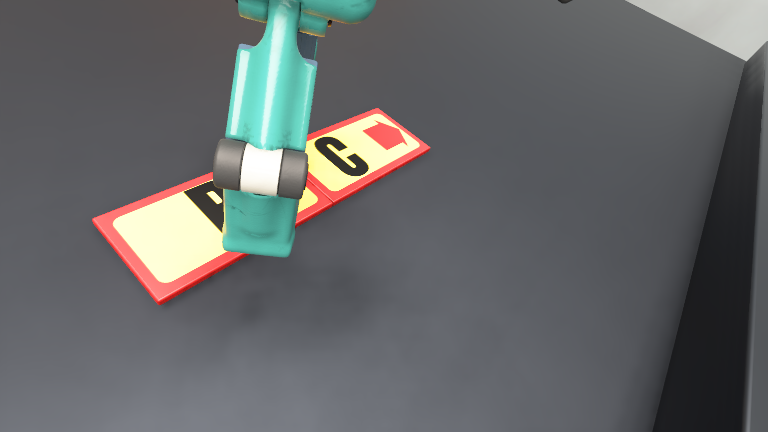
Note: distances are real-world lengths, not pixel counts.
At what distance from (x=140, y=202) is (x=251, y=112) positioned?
0.110m

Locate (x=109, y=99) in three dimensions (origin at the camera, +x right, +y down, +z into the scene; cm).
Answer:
(-16.5, -7.0, 23.6)

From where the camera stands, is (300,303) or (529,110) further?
(529,110)

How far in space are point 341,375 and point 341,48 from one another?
299mm

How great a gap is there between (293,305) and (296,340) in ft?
0.055

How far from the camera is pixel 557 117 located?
0.392 meters

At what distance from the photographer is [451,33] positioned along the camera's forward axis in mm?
467

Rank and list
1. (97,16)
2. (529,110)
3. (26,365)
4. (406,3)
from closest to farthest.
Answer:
(26,365), (97,16), (529,110), (406,3)

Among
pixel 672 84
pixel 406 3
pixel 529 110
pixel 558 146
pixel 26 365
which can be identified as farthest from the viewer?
pixel 672 84

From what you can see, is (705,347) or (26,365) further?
(705,347)

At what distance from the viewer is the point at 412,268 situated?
213 millimetres

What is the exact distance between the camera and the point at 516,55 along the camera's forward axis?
47.8 cm

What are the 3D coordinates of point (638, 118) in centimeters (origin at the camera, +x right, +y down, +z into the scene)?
(29.2, -11.2, 45.1)

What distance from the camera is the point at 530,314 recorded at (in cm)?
21.5

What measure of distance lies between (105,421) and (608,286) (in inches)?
10.36

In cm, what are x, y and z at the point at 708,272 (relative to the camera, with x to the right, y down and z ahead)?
(21.3, 3.7, 25.7)

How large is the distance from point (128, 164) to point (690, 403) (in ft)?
0.975

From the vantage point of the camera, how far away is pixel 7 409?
12.8 centimetres

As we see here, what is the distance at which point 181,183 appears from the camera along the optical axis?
20.9 cm

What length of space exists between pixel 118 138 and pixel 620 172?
0.384 m

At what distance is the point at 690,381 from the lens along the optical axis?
0.189 metres

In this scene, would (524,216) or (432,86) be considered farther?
(432,86)

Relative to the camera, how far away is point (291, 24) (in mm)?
115
